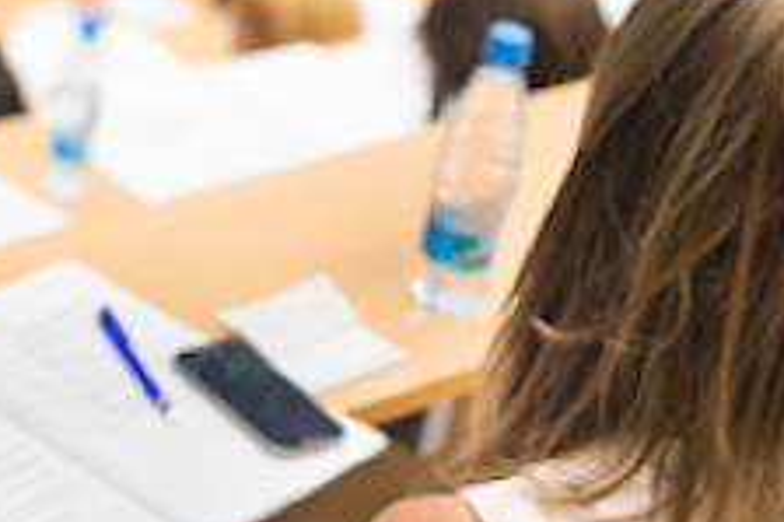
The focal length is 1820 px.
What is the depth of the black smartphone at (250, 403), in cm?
156.1
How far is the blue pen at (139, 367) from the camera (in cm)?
157.5
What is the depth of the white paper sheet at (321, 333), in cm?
166.1
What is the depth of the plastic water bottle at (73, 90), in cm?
268.0
